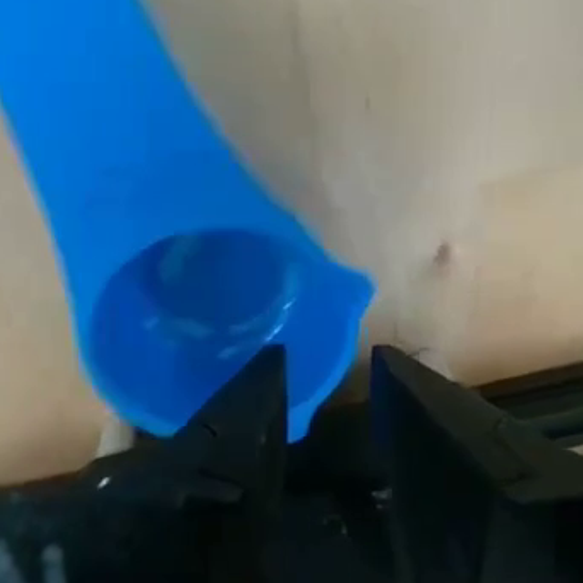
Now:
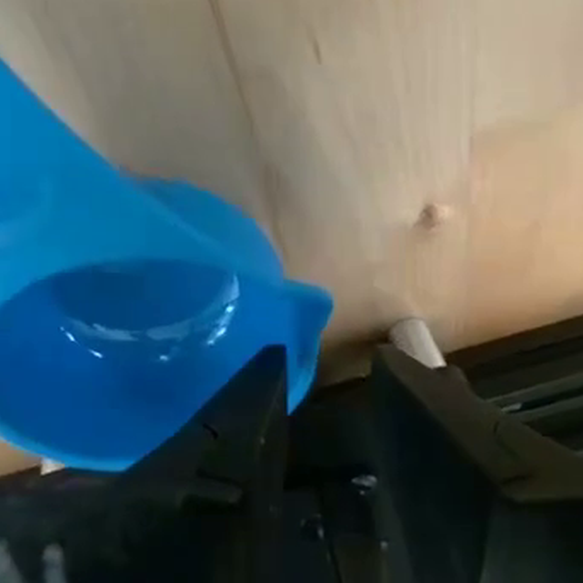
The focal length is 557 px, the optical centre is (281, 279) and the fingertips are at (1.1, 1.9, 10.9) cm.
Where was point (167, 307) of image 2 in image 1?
[236, 300]
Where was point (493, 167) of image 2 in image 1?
[496, 217]
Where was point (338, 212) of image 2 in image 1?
[373, 242]
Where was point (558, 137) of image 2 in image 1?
[548, 196]
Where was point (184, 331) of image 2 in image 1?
[247, 325]
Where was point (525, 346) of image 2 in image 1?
[526, 386]
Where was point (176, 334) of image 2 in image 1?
[240, 328]
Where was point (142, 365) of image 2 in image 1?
[207, 357]
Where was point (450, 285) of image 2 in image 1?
[461, 321]
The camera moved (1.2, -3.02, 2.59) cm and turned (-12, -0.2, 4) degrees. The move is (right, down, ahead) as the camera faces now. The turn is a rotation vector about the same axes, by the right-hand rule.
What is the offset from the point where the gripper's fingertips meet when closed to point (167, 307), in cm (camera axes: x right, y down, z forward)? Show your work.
In image 1: (236, 300)
Lens distortion: small
With the camera's turn undone = (236, 300) rotated by (12, 0.2, -4) degrees = (235, 186)
Parallax in y = 186 - 307 = -121 px
Pixels from centre = 186 - 279 = -93 px
Depth = (focal length * move down - pixels from centre * move ahead) / parallax = (557 * (-3.02) - (-93) * 2.59) / (-121) = (-1682.14 - (-240.87)) / (-121) = -1441.27 / (-121) = 11.9 cm
Right of the camera = (x - centre x) * depth / focal length = (167 - 281) * 11.9 / 557 = -2.4 cm
Down from the camera = (y - centre y) * depth / focal length = (307 - 279) * 11.9 / 557 = 0.6 cm
Offset = (right, down, depth) - fingertips = (-2.4, 0.6, 11.9) - (1.1, 1.9, 10.9) = (-3.5, -1.3, 1.0) cm
Would the fingertips close on that exact spot? maybe
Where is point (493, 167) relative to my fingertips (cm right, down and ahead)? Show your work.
In image 1: (496, 217)
Lens distortion: small
With the camera's turn undone = (496, 217) rotated by (12, 0.2, -4) degrees = (500, 78)
Parallax in y = 78 - 167 = -89 px
Pixels from centre = 78 - 279 = -201 px
Depth = (focal length * move down - pixels from centre * move ahead) / parallax = (557 * (-3.02) - (-201) * 2.59) / (-89) = (-1682.14 - (-520.59)) / (-89) = -1161.55 / (-89) = 13.1 cm
Right of the camera = (x - centre x) * depth / focal length = (493 - 281) * 13.1 / 557 = 5.0 cm
Down from the camera = (y - centre y) * depth / focal length = (167 - 279) * 13.1 / 557 = -2.6 cm
Offset = (right, down, depth) - fingertips = (5.0, -2.6, 13.1) - (1.1, 1.9, 10.9) = (3.9, -4.5, 2.2) cm
Would the fingertips close on that exact spot? no
